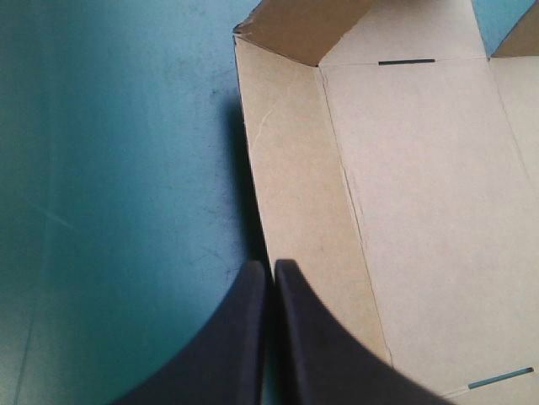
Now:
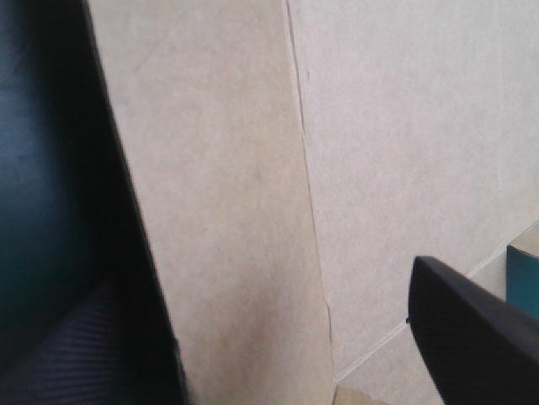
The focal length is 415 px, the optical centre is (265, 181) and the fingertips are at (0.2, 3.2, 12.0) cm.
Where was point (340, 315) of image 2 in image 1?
[401, 361]
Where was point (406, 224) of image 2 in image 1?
[456, 308]
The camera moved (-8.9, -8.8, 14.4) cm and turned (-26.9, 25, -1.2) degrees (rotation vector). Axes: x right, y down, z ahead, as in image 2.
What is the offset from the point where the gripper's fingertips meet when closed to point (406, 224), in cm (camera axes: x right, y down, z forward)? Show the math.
In image 1: (456, 308)
Lens distortion: small
With the camera's turn undone = (456, 308) rotated by (26.9, -25, 1.2) degrees = (257, 105)
Disparity in x = 257 - 406 = -149 px
Pixels from centre = 257 - 265 = -8 px
Depth = (focal length * move right - pixels from centre * move ahead) / disparity = (415 * (-8.9) - (-8) * 14.4) / (-149) = (-3693.5 - (-115.2)) / (-149) = -3578.3 / (-149) = 24.0 cm
Right of the camera = (x - centre x) * depth / focal length = (406 - 265) * 24.0 / 415 = 8.2 cm
Down from the camera = (y - centre y) * depth / focal length = (224 - 181) * 24.0 / 415 = 2.5 cm
From the fingertips = (right, down, depth) - fingertips = (8.2, 2.5, 24.0) - (0.2, 3.2, 12.0) = (8.0, -0.7, 12.0) cm
Would closing now pinch that exact spot? no
